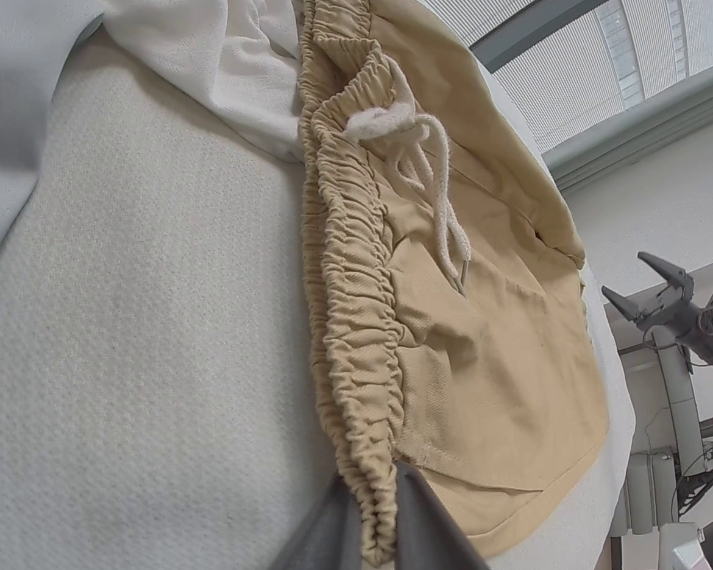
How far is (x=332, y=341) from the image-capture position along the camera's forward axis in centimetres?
8.0

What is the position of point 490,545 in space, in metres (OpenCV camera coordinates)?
(0.057, 0.112, 0.103)

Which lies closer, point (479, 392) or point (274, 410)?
point (274, 410)

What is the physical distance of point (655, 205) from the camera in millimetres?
1372

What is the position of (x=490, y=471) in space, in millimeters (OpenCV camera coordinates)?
(59, 83, 120)

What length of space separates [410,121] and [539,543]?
9.57 inches

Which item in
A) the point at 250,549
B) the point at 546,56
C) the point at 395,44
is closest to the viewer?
the point at 250,549

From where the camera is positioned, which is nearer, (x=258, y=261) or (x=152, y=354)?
(x=152, y=354)

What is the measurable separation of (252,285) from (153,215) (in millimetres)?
34

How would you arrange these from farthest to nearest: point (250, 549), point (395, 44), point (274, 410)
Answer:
point (395, 44)
point (274, 410)
point (250, 549)

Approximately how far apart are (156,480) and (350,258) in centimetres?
7.5

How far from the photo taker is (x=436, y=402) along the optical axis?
3.91 inches

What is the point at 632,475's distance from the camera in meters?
1.443

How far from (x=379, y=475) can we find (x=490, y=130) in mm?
184

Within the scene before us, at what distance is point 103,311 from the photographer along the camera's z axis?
0.200 ft

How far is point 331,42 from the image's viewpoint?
115 millimetres

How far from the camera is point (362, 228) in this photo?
0.327ft

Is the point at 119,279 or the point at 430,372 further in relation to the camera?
the point at 430,372

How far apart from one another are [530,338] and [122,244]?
0.252 m

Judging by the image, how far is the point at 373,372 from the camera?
0.082m

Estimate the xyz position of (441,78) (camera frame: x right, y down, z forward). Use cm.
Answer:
(4.5, -11.2, 15.1)

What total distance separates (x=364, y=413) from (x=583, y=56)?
68.89 inches

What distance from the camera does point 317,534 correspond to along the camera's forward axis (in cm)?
5.6
